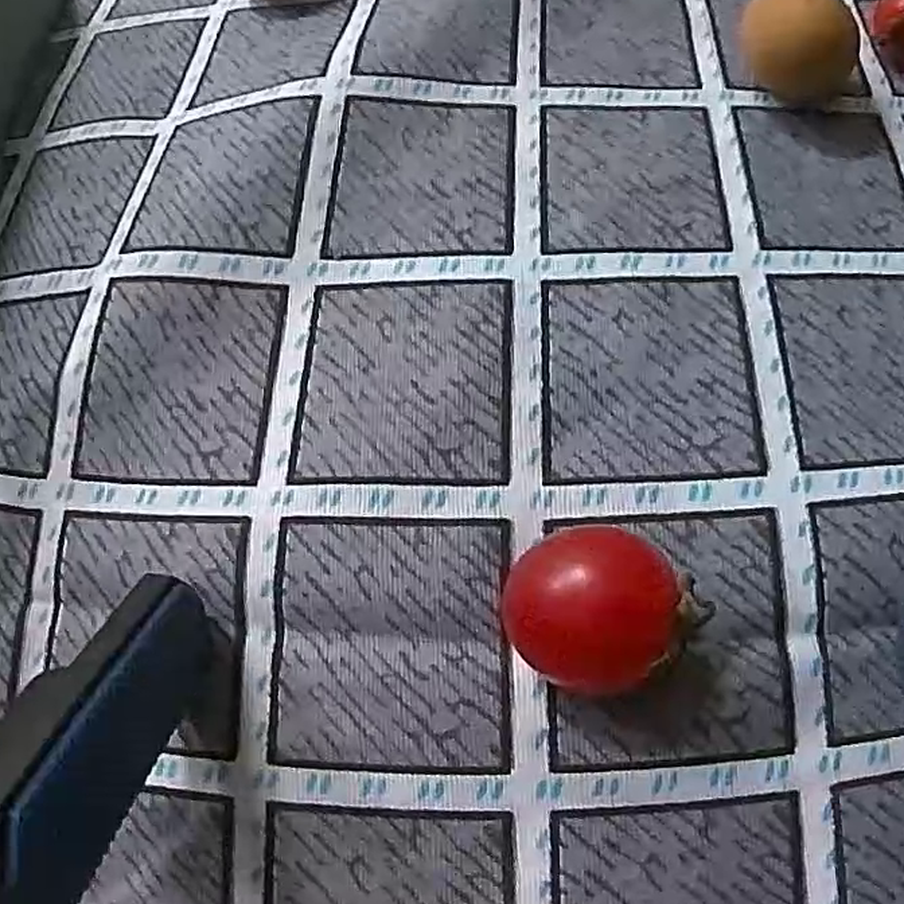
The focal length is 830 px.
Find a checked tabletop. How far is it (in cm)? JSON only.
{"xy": [408, 234], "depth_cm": 14.8}
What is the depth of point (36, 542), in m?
0.115
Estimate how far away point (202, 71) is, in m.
0.173
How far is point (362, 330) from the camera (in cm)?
13.7
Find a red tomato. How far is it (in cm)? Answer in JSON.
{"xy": [596, 611], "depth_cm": 9.6}
